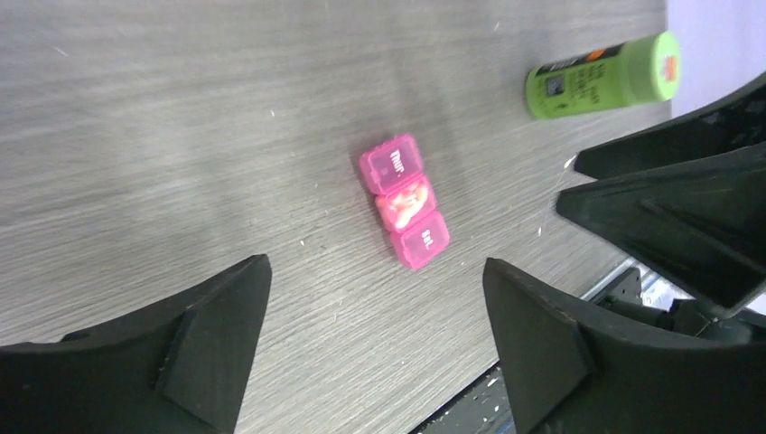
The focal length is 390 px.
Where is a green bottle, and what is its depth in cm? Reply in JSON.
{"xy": [603, 76], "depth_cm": 29.8}
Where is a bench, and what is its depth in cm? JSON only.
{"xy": [181, 136], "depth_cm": 20.0}
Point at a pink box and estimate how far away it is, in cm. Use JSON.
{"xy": [404, 202], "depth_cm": 25.8}
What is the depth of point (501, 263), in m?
0.136
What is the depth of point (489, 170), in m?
0.341
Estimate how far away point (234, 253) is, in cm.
21.9
